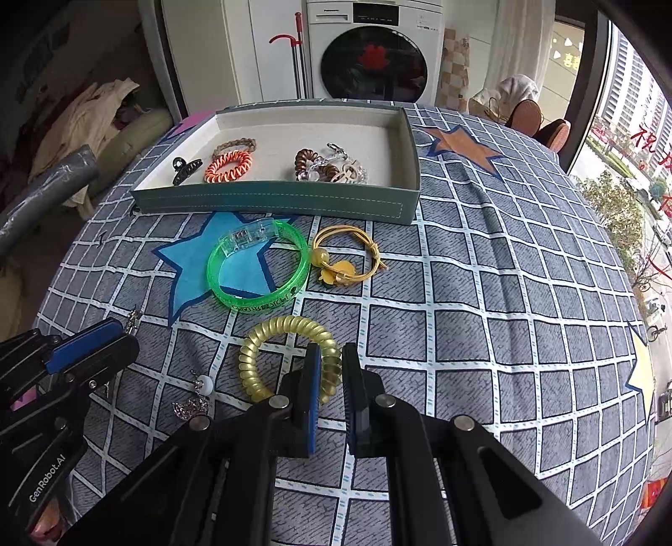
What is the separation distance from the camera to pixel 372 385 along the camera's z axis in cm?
9.0

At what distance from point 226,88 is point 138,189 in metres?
0.884

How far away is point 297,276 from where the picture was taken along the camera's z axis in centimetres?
16.4

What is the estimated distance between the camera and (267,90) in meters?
1.001

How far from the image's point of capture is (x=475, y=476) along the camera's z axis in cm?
4.4

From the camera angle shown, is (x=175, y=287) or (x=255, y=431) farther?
(x=175, y=287)

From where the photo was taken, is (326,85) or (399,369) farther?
(326,85)

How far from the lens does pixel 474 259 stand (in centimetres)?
18.0

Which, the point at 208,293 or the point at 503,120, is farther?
the point at 503,120

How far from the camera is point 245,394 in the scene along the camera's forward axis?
0.135 metres

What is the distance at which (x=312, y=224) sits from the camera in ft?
0.673

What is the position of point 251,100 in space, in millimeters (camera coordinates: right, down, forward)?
(-353, -850, 915)

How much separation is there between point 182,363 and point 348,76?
4.218 feet

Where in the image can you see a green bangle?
[258, 269]

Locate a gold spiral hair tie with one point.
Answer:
(285, 353)

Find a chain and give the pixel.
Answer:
(197,395)

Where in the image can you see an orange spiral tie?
(229, 166)

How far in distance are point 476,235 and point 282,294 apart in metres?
0.166

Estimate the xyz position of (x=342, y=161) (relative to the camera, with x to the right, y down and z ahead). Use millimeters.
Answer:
(14, -126, 237)

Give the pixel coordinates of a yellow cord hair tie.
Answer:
(345, 256)

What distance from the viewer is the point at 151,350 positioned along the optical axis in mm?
149

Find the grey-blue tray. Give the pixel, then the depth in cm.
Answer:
[276, 204], 20.4 cm

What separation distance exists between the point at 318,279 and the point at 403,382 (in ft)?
0.288
